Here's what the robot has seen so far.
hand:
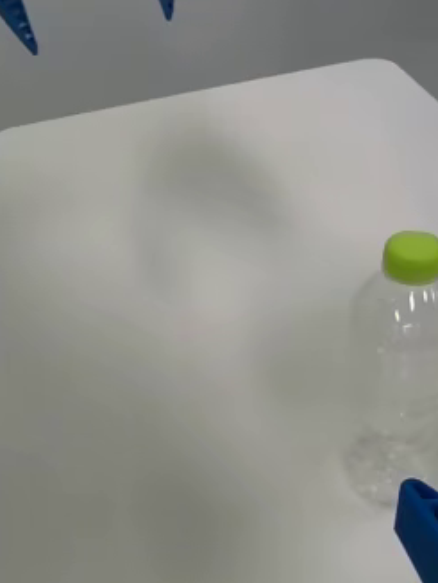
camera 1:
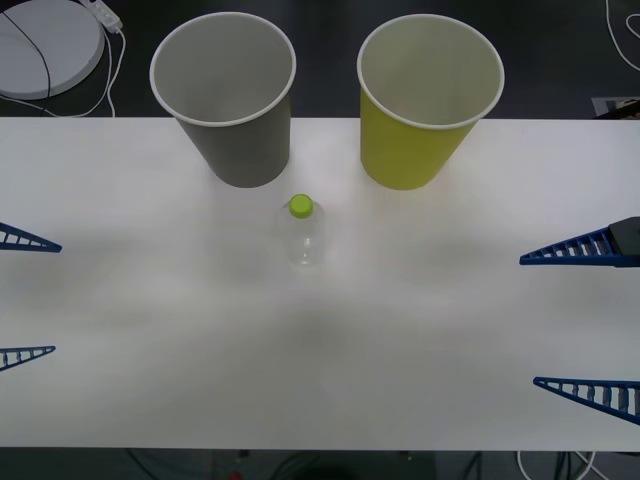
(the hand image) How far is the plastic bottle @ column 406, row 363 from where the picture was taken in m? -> I'd say 0.395 m.
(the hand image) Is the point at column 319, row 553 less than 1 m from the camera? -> yes
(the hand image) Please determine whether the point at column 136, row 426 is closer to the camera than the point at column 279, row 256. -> yes
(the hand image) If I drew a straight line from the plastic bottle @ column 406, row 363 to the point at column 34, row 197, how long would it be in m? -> approx 0.469 m
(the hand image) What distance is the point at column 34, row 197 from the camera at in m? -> Somewhere near 0.731 m.
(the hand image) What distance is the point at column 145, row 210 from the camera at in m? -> The point at column 145, row 210 sits about 0.716 m away.
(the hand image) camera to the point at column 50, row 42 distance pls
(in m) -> Around 1.436 m.
